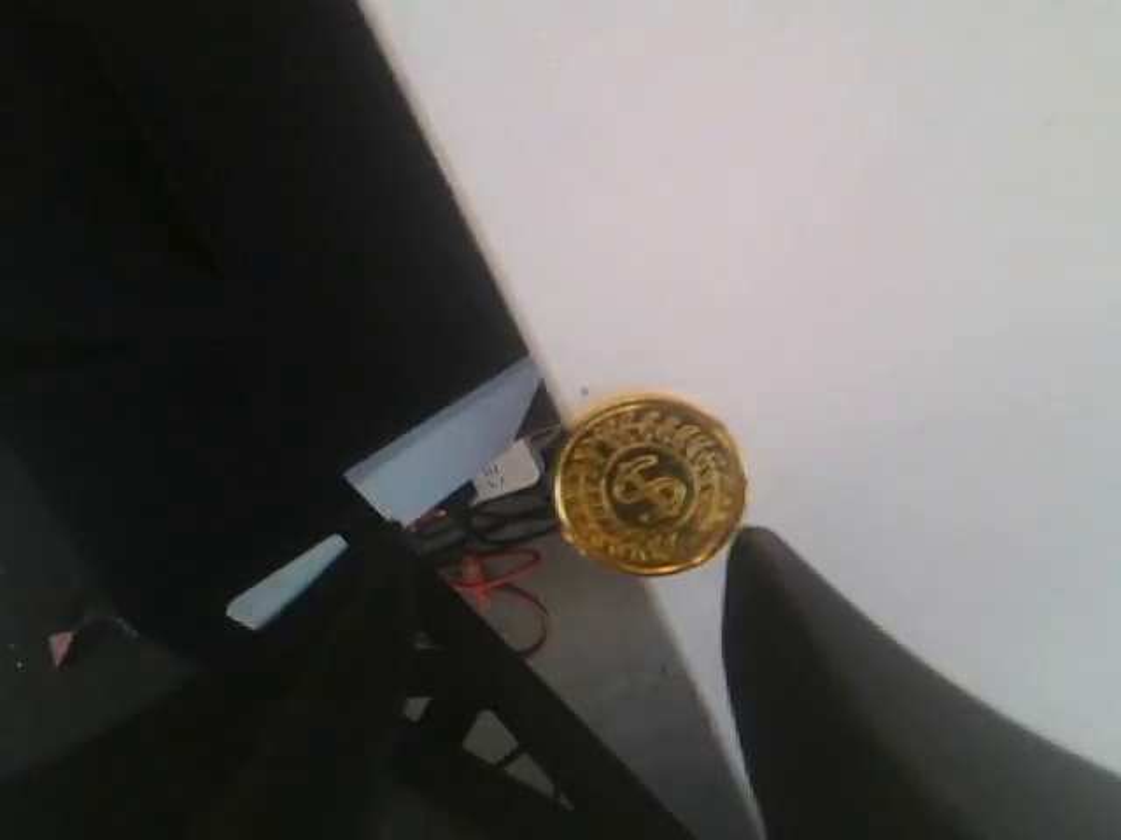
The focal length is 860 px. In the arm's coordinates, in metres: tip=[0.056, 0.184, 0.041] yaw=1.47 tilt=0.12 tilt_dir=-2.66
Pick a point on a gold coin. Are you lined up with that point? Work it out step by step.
Gold coin: pixel (648, 485)
Going straight down, the gripper lands at: (576, 529)
Offset right in the picture ≈ 0.012 m
Offset up in the picture ≈ 0.008 m
Picture right, in the arm's axes = (cos(yaw), sin(yaw)) = (cos(1.47), sin(1.47)) = (0.101, 0.995)
Picture up, in the arm's axes = (-sin(yaw), cos(yaw)) = (-0.995, 0.101)
Move = offset right × picture right + offset up × picture up = 0.012 × (0.101, 0.995) + 0.008 × (-0.995, 0.101) = (-0.007, 0.013) m
Target = tip + move = (0.056, 0.184) + (-0.007, 0.013) = (0.049, 0.197) m
Distance to move = √((-0.007)² + 0.013²) = 0.015 m
Lined up (within 0.02 m)? 0.015 < 0.02, so yes
